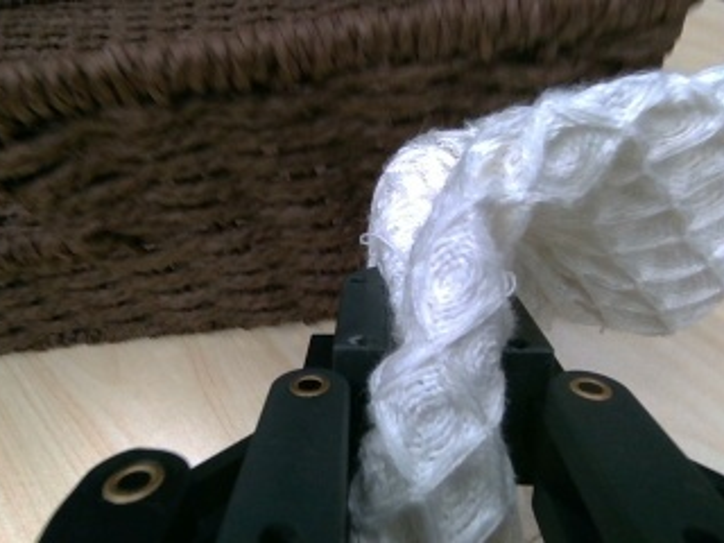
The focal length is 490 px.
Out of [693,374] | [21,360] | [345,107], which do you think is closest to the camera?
[345,107]

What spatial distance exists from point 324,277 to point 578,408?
0.357 ft

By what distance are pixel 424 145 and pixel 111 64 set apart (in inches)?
2.32

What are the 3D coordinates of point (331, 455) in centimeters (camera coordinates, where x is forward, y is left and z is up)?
(5.8, 0.4, -2.2)

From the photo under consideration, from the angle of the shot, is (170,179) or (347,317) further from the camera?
(170,179)

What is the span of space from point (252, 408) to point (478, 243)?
0.135 metres

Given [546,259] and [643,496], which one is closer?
[643,496]

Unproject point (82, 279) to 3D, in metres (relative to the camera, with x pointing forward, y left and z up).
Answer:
(0.158, 0.089, -0.003)

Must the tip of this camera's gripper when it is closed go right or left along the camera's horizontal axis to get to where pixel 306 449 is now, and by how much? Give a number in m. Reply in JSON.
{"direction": "left", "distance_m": 0.018}

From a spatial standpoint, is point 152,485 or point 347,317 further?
point 347,317

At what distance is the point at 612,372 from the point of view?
0.572ft

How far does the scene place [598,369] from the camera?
17.5cm

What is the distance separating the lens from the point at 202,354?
193mm

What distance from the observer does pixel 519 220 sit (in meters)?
0.070

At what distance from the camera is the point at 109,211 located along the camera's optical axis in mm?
127

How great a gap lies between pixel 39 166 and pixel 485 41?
9.7 cm

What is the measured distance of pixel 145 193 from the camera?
0.124m

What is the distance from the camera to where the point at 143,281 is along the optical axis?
0.161 m

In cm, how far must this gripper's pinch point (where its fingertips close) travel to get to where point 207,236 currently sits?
6.6

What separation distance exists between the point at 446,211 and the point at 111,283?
0.133m

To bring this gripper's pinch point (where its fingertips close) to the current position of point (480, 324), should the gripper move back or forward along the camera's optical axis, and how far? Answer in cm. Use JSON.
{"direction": "back", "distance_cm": 4.5}

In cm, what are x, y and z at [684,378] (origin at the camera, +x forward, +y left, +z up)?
(17.0, -11.4, -3.8)

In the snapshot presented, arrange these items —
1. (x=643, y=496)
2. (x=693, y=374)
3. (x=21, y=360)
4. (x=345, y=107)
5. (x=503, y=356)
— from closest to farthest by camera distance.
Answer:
(x=643, y=496), (x=503, y=356), (x=345, y=107), (x=693, y=374), (x=21, y=360)

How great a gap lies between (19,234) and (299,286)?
0.267 feet

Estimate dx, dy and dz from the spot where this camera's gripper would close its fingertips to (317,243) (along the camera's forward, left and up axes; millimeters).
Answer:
(38, 25, 15)

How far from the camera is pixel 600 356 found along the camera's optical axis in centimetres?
17.8

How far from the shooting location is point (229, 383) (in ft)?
0.610
